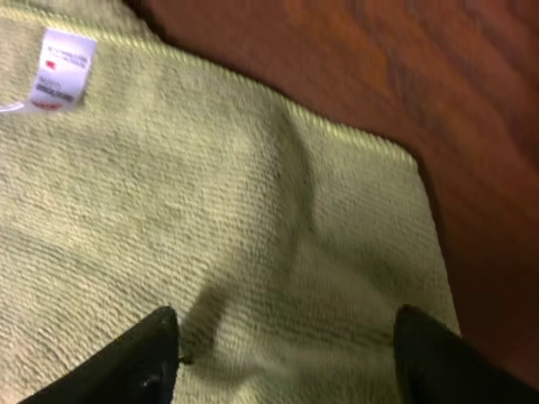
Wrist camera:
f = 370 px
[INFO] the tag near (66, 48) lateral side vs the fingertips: Left
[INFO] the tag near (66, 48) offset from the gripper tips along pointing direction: 7.0cm
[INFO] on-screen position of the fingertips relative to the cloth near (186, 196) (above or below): Below
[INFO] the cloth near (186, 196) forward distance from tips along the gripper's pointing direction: 4.3cm
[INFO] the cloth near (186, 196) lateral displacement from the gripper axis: Left 3.3cm
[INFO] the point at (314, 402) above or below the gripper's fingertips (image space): Below
